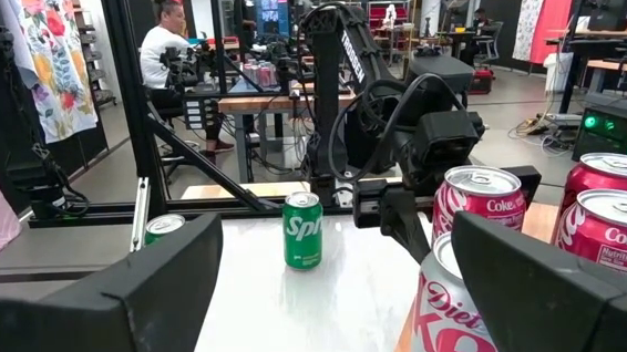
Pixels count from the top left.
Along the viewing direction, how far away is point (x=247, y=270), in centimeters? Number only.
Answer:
64.4
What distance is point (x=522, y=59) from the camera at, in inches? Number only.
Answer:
222.5
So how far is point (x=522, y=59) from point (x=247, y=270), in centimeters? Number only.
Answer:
638.0
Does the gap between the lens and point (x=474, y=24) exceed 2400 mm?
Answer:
yes
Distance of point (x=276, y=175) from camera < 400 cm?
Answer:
yes
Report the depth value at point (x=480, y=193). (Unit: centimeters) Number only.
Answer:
26.7
